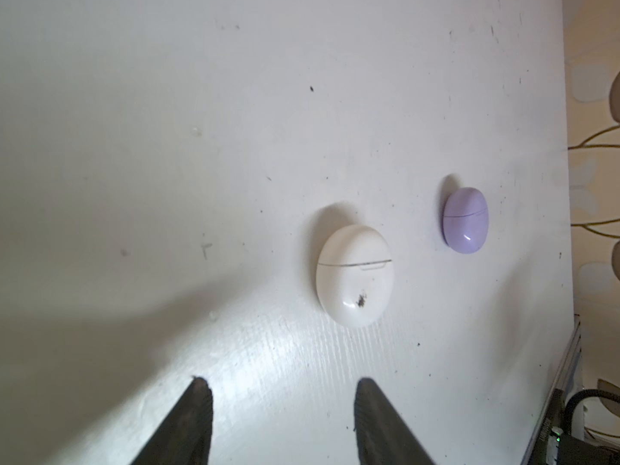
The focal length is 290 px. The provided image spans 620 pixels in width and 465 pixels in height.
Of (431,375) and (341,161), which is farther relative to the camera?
(431,375)

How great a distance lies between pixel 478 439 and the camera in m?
0.302

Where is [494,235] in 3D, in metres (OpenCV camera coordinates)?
(0.189, 0.002, 0.317)

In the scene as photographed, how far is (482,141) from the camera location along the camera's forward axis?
0.955 ft

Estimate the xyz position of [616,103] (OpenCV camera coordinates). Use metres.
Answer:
(0.518, -0.206, 0.538)

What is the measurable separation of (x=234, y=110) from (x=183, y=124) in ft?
0.075

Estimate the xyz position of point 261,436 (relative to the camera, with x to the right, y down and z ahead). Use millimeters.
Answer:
(-23, 88, 132)

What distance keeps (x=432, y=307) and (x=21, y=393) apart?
0.236 metres

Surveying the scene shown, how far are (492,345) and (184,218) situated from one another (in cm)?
33.7

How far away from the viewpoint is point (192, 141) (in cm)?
10.6

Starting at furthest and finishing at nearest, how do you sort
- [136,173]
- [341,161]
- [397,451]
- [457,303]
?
1. [457,303]
2. [341,161]
3. [136,173]
4. [397,451]

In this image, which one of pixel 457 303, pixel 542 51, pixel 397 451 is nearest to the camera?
pixel 397 451

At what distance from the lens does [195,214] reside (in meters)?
0.108

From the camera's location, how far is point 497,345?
1.077 ft

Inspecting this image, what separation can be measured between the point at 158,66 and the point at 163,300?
0.078m

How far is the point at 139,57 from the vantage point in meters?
0.093

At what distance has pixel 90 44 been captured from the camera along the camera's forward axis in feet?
0.275

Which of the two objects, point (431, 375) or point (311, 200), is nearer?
point (311, 200)

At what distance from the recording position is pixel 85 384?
8.6 centimetres

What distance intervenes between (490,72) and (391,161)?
19.9 cm

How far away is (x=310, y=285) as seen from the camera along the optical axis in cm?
14.9

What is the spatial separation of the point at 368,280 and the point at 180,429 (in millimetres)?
99

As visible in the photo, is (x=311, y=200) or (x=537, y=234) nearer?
(x=311, y=200)
